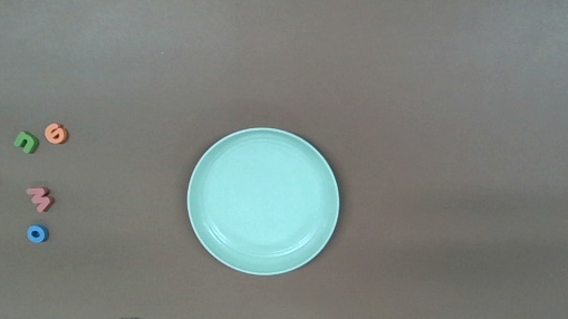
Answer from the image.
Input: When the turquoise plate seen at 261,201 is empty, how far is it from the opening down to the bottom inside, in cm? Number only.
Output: 1.6
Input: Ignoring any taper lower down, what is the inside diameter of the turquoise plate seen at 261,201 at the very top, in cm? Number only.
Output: 18.8
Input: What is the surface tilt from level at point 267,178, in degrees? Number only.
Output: 2
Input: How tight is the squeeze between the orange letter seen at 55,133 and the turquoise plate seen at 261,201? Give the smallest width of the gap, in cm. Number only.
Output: 17.8
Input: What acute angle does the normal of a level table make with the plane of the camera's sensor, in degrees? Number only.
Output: 80
